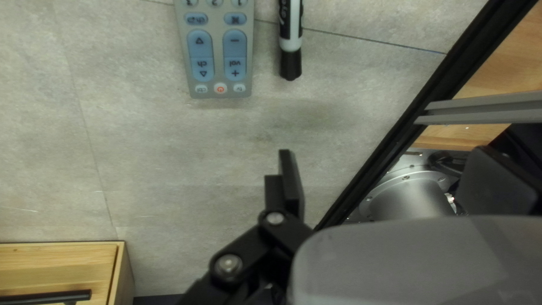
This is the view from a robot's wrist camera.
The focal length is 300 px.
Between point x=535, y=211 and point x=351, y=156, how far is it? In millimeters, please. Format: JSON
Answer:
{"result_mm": 239}
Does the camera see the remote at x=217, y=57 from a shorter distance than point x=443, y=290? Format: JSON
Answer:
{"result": false}
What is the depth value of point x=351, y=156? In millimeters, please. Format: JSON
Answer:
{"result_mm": 348}
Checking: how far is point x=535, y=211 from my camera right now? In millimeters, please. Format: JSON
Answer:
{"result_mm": 110}
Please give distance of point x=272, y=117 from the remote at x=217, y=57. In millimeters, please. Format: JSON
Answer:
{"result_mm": 94}
